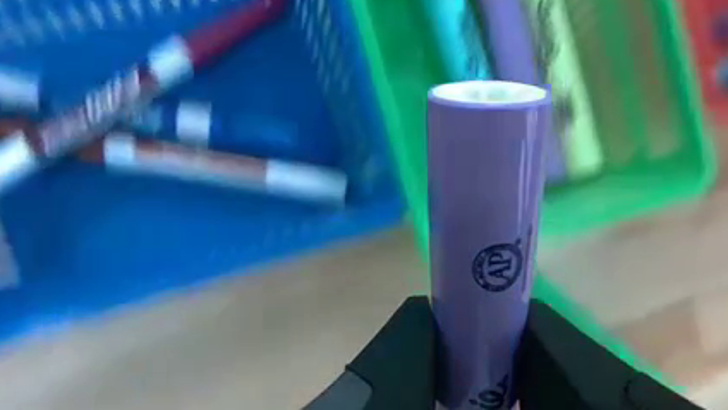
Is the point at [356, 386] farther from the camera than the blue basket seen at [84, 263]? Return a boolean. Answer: False
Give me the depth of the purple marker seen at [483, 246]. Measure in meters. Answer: The purple marker seen at [483, 246] sits 0.081 m from the camera.
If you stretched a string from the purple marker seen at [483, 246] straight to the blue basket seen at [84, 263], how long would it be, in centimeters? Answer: distance from the purple marker seen at [483, 246] to the blue basket seen at [84, 263] is roughly 19.0 cm
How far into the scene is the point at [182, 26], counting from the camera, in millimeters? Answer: The distance between the lens and the point at [182, 26] is 227 mm.
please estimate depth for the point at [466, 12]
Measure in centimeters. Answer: From where the picture was taken, the point at [466, 12] is about 22.1 cm away.
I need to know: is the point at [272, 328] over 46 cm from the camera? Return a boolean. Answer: False
